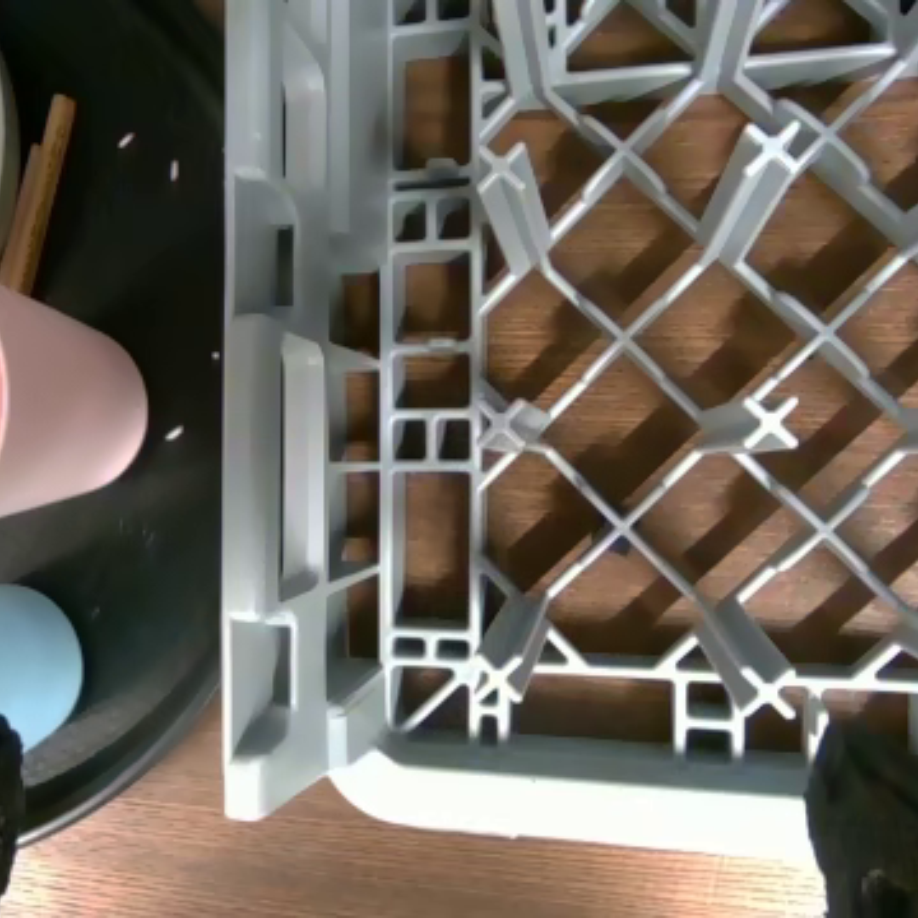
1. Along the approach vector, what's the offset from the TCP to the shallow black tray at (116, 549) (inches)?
7.2
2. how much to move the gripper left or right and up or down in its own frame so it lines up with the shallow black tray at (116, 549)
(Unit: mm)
107 to the left, 82 down
